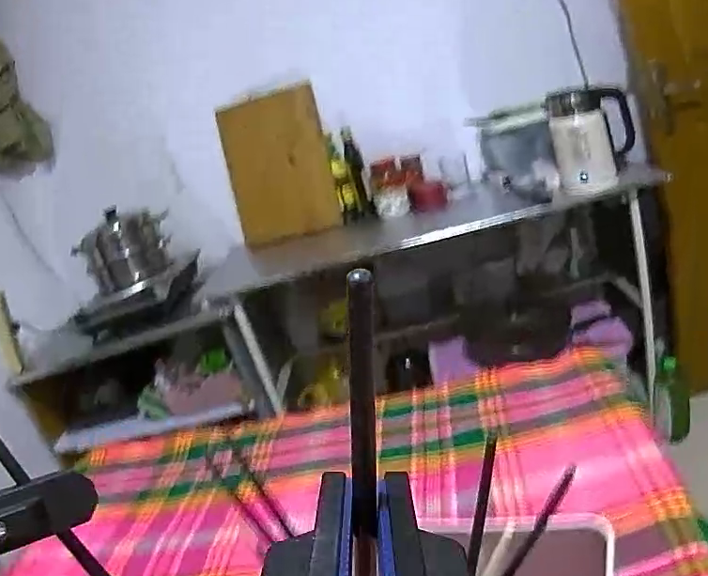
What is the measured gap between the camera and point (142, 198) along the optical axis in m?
1.76

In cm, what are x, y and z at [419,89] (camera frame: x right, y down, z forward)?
(18.9, -58.3, 162.4)

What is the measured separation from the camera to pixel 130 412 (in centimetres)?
154.6

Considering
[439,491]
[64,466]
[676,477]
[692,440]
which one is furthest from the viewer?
[64,466]

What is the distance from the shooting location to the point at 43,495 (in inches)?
6.27

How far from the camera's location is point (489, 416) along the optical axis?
24.03 inches

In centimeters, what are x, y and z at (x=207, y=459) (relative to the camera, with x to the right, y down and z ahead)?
(-18.7, 21.5, 69.4)

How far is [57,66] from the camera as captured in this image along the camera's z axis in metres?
1.62

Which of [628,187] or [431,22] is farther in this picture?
[431,22]

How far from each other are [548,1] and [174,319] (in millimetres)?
1393

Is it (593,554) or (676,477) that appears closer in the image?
(593,554)

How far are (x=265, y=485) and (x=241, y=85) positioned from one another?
1.35 meters

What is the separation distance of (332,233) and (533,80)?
29.79 inches

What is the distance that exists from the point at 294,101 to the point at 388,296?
2.066ft

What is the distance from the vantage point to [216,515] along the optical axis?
0.57 m

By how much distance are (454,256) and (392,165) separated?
31.6cm

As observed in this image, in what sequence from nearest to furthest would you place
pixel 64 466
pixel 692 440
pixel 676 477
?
pixel 676 477 < pixel 692 440 < pixel 64 466

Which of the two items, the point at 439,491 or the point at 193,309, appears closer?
the point at 439,491

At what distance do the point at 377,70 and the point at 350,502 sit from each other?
5.433ft

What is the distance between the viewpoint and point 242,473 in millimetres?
640

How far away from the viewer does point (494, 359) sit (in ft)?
4.73

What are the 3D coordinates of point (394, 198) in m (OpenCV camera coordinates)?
(0.112, -0.247, 1.591)

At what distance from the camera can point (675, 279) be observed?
1393 millimetres
